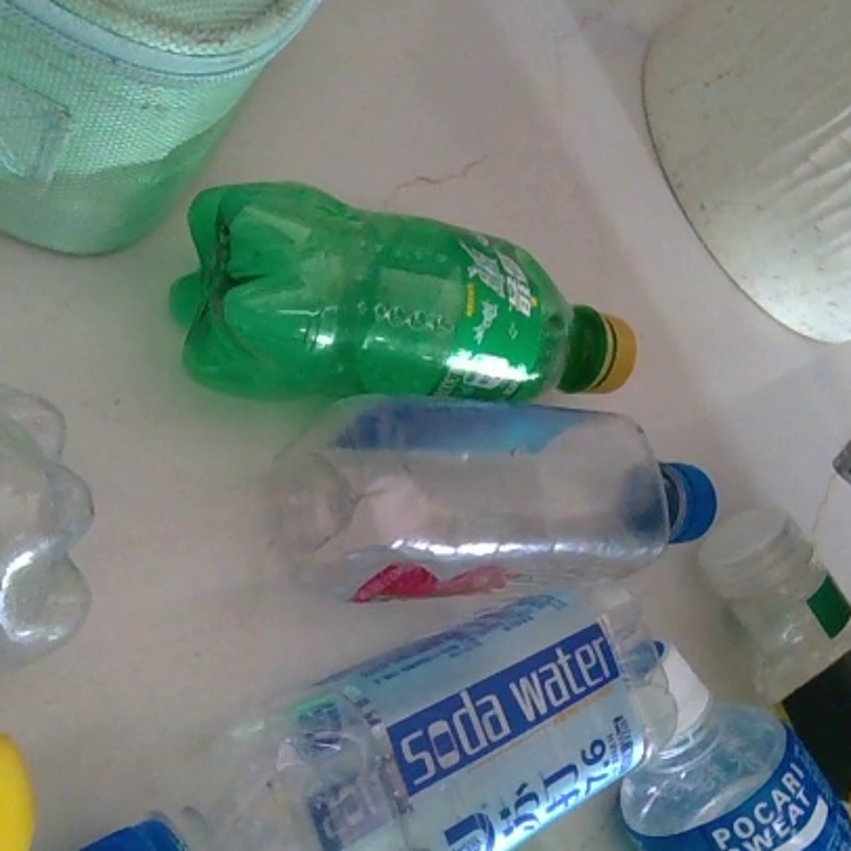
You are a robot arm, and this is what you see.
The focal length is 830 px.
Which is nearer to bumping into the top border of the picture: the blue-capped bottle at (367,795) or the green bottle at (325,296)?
the green bottle
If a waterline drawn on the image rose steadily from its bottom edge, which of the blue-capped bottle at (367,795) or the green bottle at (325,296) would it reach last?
the green bottle
